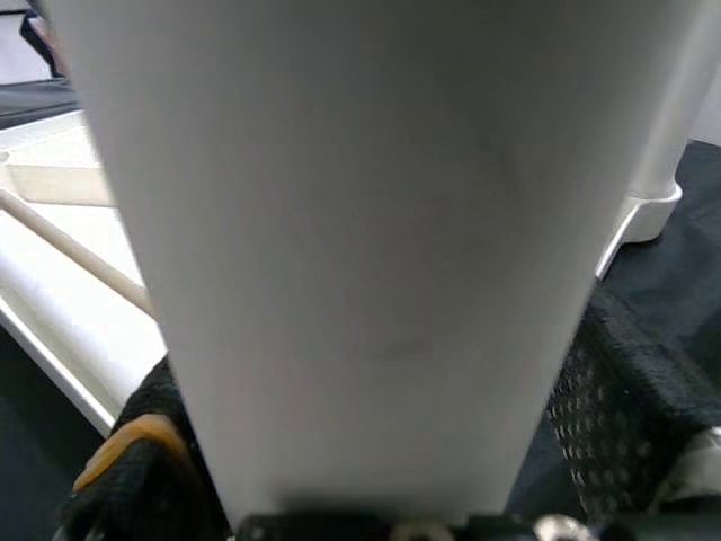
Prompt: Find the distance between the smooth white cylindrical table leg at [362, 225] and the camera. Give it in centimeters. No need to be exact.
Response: Approximately 5 cm

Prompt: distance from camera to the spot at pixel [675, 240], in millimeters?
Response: Approximately 306 mm

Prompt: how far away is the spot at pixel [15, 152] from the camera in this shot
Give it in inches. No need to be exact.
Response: Approximately 11 in

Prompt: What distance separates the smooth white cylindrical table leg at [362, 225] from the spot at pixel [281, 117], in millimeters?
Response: Approximately 14 mm

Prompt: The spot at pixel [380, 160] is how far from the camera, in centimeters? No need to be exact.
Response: Approximately 5 cm

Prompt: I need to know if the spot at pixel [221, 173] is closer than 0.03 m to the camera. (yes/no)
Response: No

